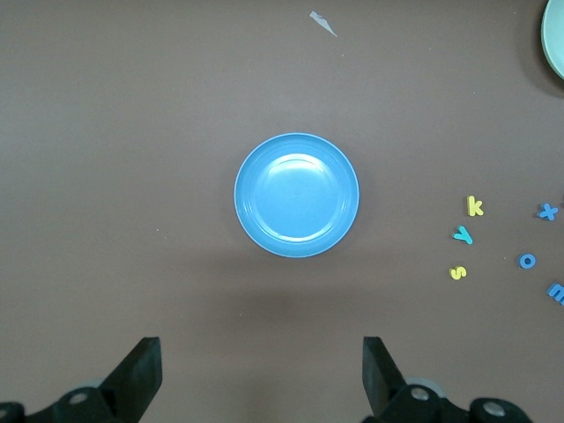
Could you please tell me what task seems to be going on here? It isn't certain, but the robot may be about to move or sort the items on the table.
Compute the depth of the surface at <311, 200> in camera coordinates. 22.0 in
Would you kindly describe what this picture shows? A blue plate sits on a grey-brown surface with small colourful letter pieces to its right, part of a pale teal item at the top right corner, and two dark gripper fingers at the bottom.
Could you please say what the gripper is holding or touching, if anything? Nothing at the moment.
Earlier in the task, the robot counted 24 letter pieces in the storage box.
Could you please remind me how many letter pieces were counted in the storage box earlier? There were 24 letter pieces counted in the storage box.
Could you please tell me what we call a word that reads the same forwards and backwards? A word that reads the same in both directions is called a palindrome.
